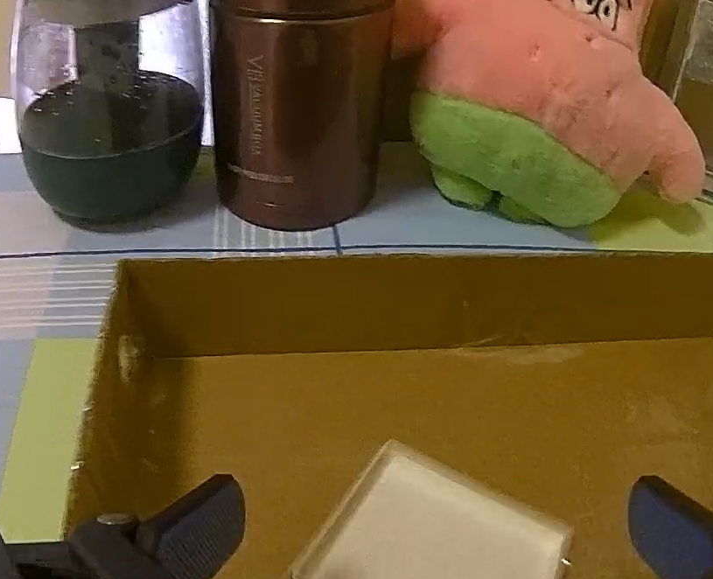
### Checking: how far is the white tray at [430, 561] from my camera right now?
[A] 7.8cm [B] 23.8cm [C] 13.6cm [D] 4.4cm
[B]

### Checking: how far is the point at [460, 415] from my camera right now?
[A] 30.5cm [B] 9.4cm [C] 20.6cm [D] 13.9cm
[A]

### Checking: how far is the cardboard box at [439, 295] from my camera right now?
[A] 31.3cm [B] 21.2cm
[A]

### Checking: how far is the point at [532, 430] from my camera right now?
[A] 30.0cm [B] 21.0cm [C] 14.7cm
[A]

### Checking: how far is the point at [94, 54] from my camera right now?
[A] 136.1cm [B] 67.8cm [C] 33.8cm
[C]

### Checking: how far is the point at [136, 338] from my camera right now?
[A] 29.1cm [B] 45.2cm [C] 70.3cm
[A]

